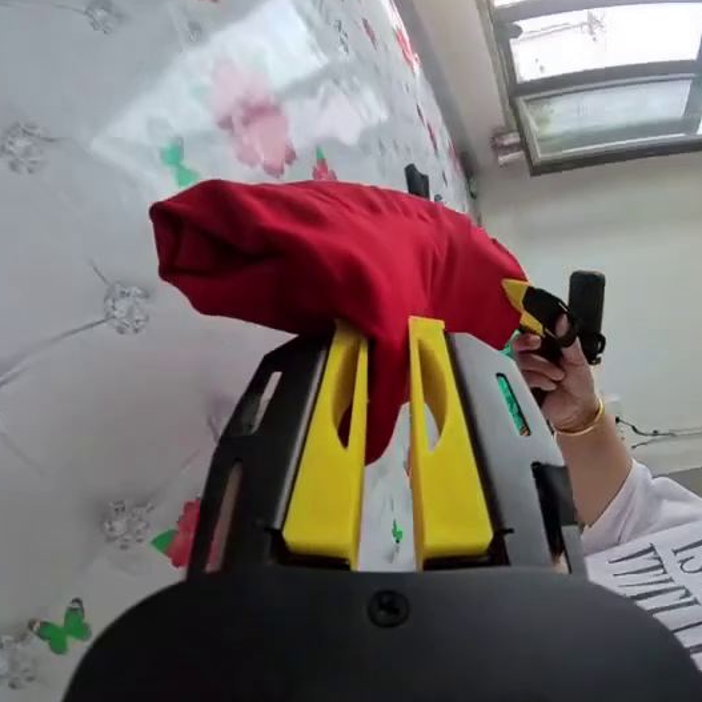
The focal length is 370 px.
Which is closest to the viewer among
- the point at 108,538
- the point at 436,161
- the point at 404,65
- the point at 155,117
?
the point at 108,538

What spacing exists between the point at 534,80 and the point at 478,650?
2313 millimetres

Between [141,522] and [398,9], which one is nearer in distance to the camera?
[141,522]

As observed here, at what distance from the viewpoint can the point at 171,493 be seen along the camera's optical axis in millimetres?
206

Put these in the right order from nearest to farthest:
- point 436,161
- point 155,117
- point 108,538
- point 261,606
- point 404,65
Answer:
point 261,606 < point 108,538 < point 155,117 < point 404,65 < point 436,161

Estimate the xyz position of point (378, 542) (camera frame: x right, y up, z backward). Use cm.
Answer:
(2.9, -23.0, -41.9)

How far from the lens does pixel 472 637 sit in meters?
0.04

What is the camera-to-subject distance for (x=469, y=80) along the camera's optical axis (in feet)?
4.59

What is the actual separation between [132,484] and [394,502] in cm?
36.1

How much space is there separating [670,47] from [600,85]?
0.51 metres

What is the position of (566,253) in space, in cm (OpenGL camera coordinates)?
(114.5, 50.9, -173.5)

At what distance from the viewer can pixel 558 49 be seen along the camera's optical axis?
133.7 centimetres

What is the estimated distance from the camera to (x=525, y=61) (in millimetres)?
1454

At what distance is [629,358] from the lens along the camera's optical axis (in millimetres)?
1527

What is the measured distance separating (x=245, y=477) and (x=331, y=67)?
607 millimetres

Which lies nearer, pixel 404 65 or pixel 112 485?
pixel 112 485

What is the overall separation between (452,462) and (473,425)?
0.01m

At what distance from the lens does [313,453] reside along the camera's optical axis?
79mm

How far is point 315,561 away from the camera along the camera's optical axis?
0.212ft

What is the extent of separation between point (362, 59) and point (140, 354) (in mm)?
723

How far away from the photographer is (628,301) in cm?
154.8

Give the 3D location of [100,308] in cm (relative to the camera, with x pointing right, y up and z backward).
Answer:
(-13.7, 2.0, -18.0)
